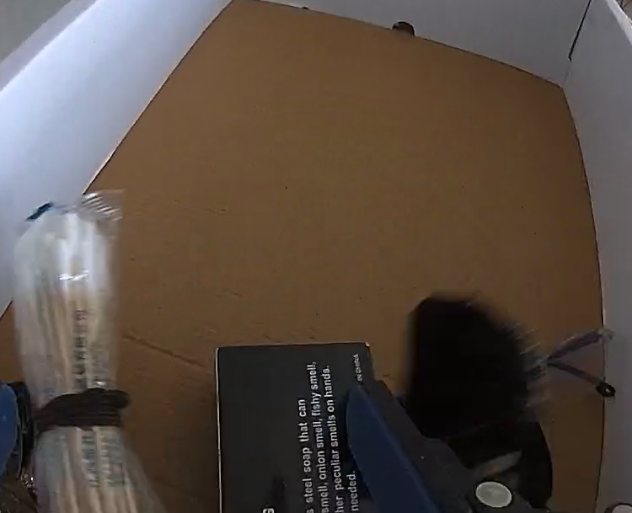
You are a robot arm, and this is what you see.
Operator: How far does the spot at pixel (x=184, y=78) lie from the point of view of this shot? Round it. Write numbers in words.
Robot: Thirty-four centimetres.
Operator: How far does the spot at pixel (x=130, y=333) lie from the point of view of this shot? Round it. Write numbers in words.
Robot: Twenty-two centimetres.
Operator: How far does the spot at pixel (x=584, y=13) lie from the point of view of this shot? Round it. Write numbers in words.
Robot: Thirty-five centimetres.
